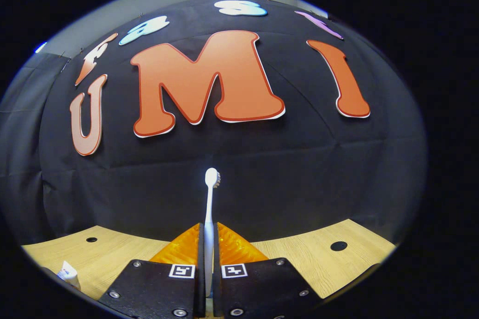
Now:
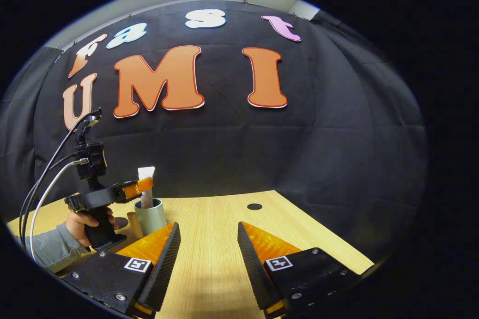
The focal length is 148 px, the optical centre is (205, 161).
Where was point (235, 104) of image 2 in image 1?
[323, 113]
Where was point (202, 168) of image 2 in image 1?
[278, 210]
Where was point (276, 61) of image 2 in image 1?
[344, 58]
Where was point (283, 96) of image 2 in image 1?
[365, 102]
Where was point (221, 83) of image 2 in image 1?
[301, 81]
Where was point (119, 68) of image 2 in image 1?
[138, 62]
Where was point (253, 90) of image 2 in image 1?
[339, 94]
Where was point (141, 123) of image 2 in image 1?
[180, 146]
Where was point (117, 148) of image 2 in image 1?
[144, 184]
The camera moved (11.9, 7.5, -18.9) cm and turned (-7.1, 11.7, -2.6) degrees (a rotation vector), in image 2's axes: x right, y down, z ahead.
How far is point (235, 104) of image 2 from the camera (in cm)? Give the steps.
Match in image 1: (323, 113)
Lens distortion: too large to triangulate
Depth ≈ 46.0 cm
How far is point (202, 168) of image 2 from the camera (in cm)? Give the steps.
Match in image 1: (278, 210)
Lens distortion: too large to triangulate
Depth ≈ 55.9 cm
